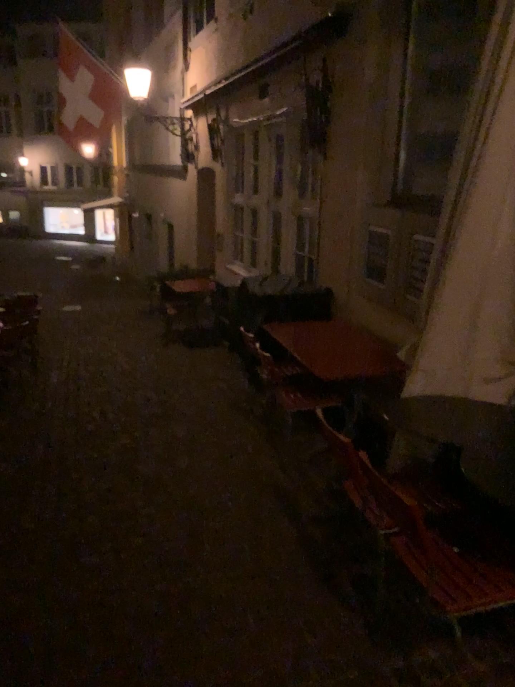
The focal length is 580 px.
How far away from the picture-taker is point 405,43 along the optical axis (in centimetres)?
418

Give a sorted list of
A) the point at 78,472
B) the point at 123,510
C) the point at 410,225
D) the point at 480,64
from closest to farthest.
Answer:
the point at 480,64 → the point at 123,510 → the point at 78,472 → the point at 410,225

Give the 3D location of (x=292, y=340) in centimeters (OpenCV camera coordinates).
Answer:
(27, 4, 436)

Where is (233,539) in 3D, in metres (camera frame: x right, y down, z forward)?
(-0.12, 1.02, 2.88)

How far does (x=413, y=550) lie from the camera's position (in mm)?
1980

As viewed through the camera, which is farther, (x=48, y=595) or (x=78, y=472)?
(x=78, y=472)

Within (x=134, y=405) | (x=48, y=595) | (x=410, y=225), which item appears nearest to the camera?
(x=48, y=595)

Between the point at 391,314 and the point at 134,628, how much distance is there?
2806 mm

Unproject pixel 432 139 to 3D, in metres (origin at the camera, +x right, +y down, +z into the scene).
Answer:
(1.19, -1.33, 3.90)

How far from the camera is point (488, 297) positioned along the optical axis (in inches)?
107

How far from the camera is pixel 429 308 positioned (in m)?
2.76

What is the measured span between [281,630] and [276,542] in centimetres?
63

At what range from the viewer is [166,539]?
2.91 metres

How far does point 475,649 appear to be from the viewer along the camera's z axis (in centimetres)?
204

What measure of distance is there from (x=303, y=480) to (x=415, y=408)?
1.23 metres

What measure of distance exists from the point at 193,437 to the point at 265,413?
0.66 meters

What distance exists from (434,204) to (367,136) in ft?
4.18

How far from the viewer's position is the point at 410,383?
275cm

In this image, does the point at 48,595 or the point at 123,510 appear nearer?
the point at 48,595

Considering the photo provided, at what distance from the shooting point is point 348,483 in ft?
7.61

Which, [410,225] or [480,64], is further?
[410,225]

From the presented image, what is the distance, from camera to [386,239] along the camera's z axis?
14.1ft

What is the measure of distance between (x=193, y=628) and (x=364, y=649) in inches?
26.0
